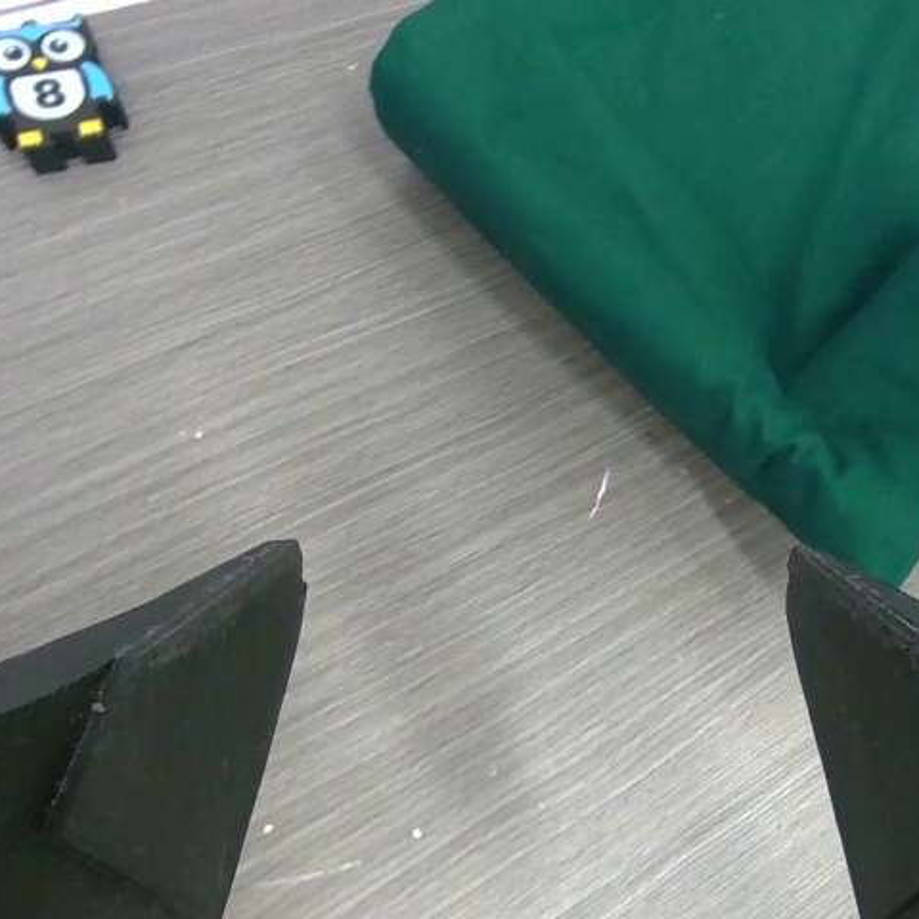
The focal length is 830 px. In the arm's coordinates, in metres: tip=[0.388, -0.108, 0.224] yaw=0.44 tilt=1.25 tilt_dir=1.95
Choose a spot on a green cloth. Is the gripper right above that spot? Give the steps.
Green cloth: at (774, 180)
Spot straight below the gripper: (467, 689)
Gap right in the image ~ 0.130 m
Gap up in the image ~ 0.225 m
Image right, in the arm's axes = (cos(yaw), sin(yaw)) = (cos(0.44), sin(0.44)) = (0.905, 0.426)
Image up, in the arm's axes = (-sin(yaw), cos(yaw)) = (-0.426, 0.905)
Move = gap right * image right + gap up * image up = 0.130 * (0.905, 0.426) + 0.225 * (-0.426, 0.905) = (0.022, 0.259) m
New position = tip + move = (0.388, -0.108) + (0.022, 0.259) = (0.410, 0.151) m
Length of the move = sqrt(0.022**2 + 0.259**2) = 0.260 m
Lined up (within 0.02 m)? 0.260 >= 0.02, so no
